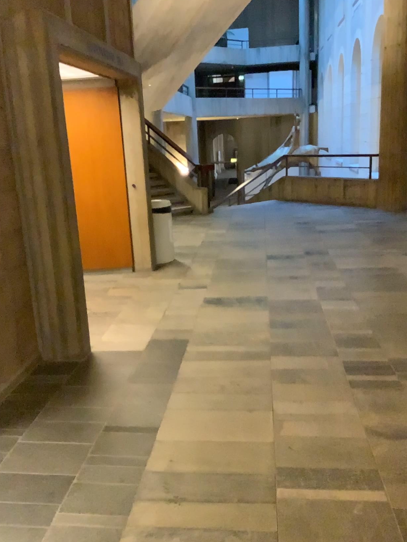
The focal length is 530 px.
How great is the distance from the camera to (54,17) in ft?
11.2

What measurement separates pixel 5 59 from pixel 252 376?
251 cm

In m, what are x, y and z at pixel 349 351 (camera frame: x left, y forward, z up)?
(-0.99, 3.61, -0.55)

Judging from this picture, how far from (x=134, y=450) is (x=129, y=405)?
0.45 metres

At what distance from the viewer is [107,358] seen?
3.67 m

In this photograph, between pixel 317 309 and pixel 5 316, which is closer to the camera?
pixel 5 316

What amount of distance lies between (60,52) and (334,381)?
9.37 feet

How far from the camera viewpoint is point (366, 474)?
233 cm

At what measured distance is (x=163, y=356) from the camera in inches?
145

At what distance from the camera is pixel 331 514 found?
6.90 feet

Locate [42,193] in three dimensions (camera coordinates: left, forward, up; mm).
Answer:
(1037, 3389, 501)

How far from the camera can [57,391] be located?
3.23 metres

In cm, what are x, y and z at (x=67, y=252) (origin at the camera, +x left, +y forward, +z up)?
(91, 354, 12)

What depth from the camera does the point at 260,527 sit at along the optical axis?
206 cm

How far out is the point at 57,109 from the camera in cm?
329

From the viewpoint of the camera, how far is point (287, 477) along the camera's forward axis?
234 cm

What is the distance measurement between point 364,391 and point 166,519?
4.74ft

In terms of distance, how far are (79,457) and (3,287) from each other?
1.22 meters

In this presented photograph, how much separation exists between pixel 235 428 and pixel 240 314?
5.68 feet
